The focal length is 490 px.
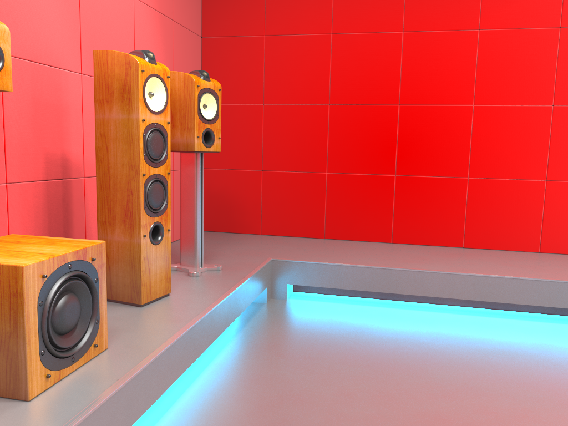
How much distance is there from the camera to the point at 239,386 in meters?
1.90

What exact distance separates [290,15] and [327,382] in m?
2.68

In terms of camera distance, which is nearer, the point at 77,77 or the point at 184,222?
the point at 77,77

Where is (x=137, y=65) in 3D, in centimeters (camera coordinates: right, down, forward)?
(-57, -57, 191)

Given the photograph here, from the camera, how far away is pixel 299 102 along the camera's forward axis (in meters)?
3.65

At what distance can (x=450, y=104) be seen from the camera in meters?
3.42

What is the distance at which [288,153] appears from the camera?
371 cm

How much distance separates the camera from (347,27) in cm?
351

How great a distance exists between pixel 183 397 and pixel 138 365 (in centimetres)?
39

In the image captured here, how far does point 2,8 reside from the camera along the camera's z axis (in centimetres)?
189

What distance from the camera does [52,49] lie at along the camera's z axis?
85.4 inches

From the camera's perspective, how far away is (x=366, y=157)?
11.8ft

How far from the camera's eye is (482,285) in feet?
9.00

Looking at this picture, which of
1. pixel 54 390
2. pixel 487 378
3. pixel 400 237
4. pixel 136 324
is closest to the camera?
pixel 54 390

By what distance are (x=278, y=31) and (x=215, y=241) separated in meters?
1.61

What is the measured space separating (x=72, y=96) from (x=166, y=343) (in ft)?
4.35

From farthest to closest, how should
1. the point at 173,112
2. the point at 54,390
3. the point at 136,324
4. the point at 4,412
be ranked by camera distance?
1. the point at 173,112
2. the point at 136,324
3. the point at 54,390
4. the point at 4,412

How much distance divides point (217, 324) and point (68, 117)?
118cm

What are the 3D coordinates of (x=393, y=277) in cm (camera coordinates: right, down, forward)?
(63, 37, 285)

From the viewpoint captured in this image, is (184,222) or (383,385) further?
(184,222)

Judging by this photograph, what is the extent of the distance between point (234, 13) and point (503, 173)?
227 cm

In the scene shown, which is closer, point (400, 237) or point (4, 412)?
point (4, 412)

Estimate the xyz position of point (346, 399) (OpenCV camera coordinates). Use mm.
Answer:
(231, 691, 1822)
